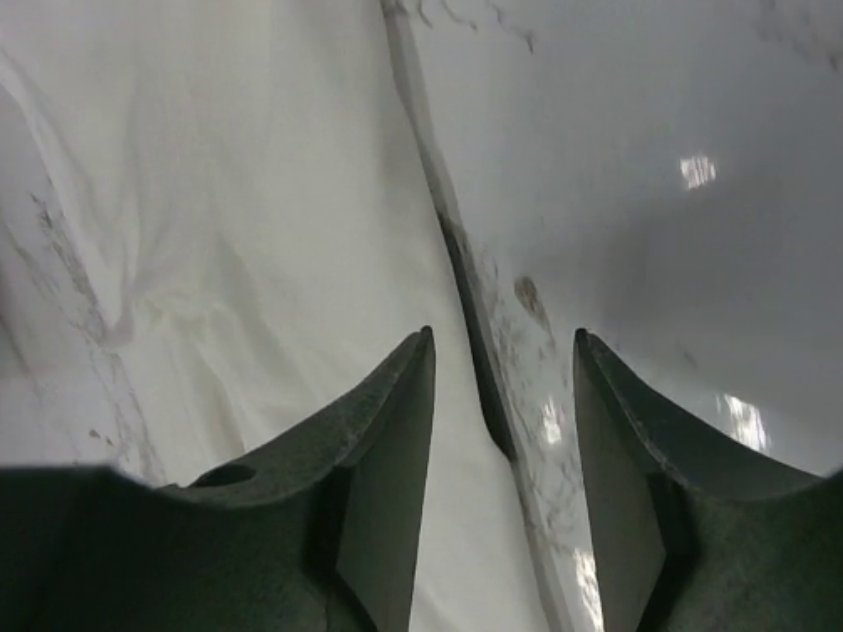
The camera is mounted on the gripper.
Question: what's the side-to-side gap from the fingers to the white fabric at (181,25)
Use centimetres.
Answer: left by 10.7 centimetres

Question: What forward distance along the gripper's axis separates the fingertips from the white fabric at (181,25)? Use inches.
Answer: around 4.7 inches

